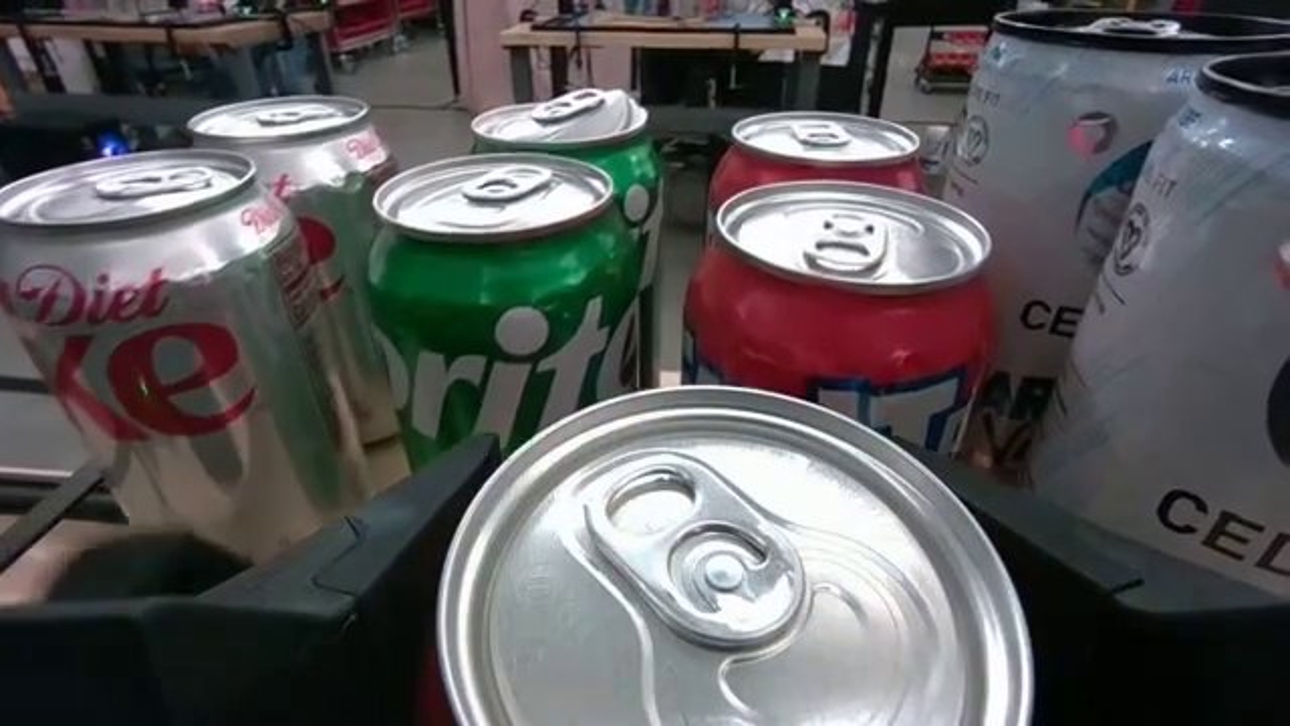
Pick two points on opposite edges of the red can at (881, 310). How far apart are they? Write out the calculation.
Actual span ≈ 6.0 cm
Edge pixels: (700, 261), (992, 340)
Span in pixels = √((992 − 700)² + (340 − 261)²) = 302 px
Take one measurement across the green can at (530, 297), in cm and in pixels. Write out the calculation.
Actual span ≈ 5.9 cm
Edge pixels: (375, 324), (637, 279)
Span in pixels = √((637 − 375)² + (324 − 279)²) = 266 px
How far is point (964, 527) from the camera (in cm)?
7.3
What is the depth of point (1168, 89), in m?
0.119
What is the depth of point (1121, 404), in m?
0.101
